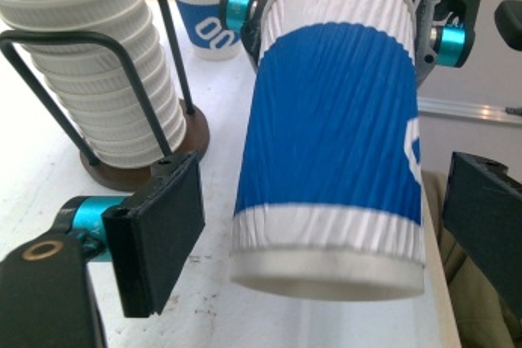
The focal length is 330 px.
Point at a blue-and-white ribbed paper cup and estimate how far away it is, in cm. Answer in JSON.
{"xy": [328, 231], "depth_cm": 7.2}
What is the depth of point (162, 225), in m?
0.076
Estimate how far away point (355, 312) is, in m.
0.208
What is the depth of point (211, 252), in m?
0.232
